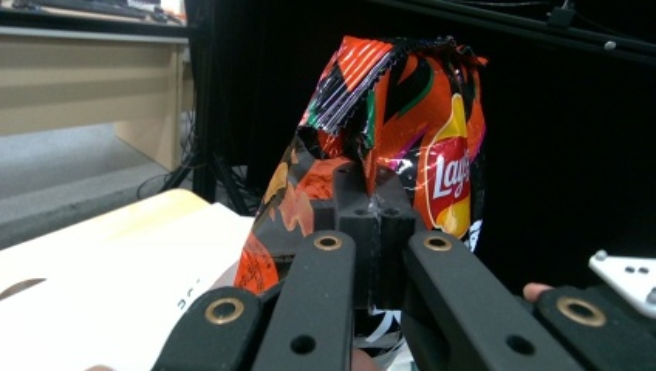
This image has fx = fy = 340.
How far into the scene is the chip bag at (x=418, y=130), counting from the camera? 5.7 in.
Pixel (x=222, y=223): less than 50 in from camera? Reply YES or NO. YES.
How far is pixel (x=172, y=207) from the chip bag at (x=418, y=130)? 18.1 in.
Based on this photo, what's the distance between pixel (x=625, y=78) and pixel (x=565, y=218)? 14.2 in.
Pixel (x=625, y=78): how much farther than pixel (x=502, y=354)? 27.7 in.
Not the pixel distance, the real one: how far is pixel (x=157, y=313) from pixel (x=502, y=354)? 14.3 in.
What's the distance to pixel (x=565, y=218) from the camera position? 34.9 in.
